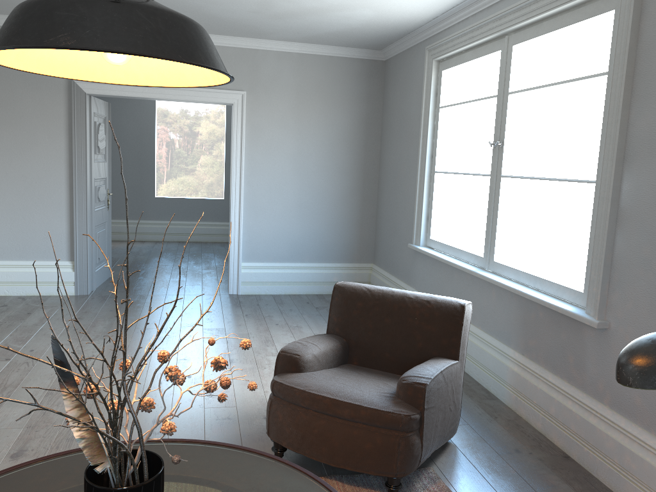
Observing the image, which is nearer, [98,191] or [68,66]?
[68,66]

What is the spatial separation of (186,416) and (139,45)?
2684mm

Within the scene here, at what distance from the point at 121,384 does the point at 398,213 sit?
4.74m

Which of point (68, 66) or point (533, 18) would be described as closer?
point (68, 66)

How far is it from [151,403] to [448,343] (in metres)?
1.91

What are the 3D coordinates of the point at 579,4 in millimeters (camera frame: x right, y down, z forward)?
(1399, -1322, 3161)

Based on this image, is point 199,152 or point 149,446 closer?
point 149,446

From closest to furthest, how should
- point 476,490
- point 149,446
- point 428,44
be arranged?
point 149,446, point 476,490, point 428,44

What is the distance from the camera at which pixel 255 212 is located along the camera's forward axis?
626cm

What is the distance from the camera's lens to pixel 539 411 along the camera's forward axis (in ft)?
10.9

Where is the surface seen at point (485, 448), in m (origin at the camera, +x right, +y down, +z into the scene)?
(0.86, 1.12, 3.08)

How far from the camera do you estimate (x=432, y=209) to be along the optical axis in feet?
16.7

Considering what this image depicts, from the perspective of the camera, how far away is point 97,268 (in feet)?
20.7

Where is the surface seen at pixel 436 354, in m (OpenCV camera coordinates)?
(0.57, 0.59, 3.01)

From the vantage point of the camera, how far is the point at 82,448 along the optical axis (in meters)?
1.32

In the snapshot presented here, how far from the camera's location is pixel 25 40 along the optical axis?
1003mm

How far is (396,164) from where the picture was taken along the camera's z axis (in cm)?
590

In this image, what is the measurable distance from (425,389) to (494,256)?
176 centimetres

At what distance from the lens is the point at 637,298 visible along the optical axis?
2.65 meters

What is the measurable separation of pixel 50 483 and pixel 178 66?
1.30m

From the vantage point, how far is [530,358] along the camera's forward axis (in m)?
3.49

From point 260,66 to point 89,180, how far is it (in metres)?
2.15

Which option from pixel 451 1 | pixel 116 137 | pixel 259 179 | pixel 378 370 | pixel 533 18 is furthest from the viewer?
pixel 116 137
